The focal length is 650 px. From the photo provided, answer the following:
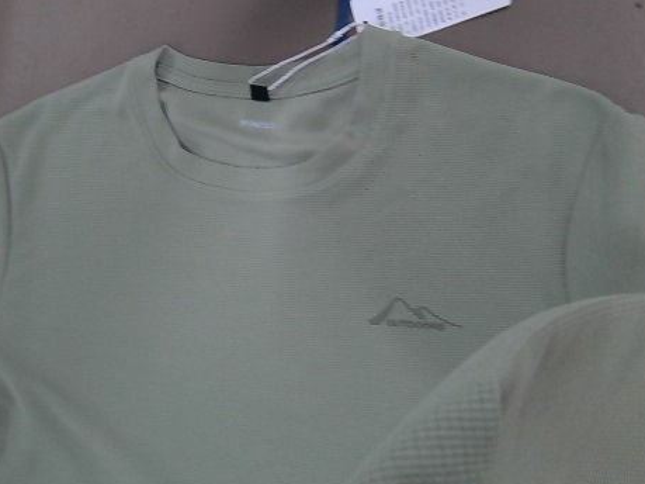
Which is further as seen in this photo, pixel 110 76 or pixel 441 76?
pixel 110 76

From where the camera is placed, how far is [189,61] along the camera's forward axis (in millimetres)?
485

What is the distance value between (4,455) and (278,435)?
23.7cm

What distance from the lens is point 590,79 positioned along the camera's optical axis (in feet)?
1.321

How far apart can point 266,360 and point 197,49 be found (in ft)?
0.776

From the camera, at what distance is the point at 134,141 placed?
495 millimetres

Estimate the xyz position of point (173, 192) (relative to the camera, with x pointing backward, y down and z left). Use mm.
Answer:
(-481, -37, 112)

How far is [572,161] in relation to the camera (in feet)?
1.321

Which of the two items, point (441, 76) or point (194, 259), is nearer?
point (441, 76)

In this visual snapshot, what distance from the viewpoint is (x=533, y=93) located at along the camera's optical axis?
412 millimetres

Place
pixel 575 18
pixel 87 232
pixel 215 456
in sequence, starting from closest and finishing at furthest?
pixel 575 18, pixel 215 456, pixel 87 232

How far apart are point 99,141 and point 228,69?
0.121 meters

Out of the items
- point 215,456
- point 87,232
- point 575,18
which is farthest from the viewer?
point 87,232

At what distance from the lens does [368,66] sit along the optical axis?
444 millimetres

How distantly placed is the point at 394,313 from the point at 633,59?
0.210 m

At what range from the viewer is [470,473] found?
0.189 metres

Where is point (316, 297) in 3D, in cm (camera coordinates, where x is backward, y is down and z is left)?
(-44.0, 3.7, 0.4)

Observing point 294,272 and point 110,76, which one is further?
point 110,76

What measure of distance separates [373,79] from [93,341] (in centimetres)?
28.5

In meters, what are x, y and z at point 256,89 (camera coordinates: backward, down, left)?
(-0.466, -0.111, 0.048)

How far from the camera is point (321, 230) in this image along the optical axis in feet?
1.459

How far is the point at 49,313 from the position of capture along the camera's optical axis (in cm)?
50.6

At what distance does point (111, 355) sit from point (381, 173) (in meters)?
0.242
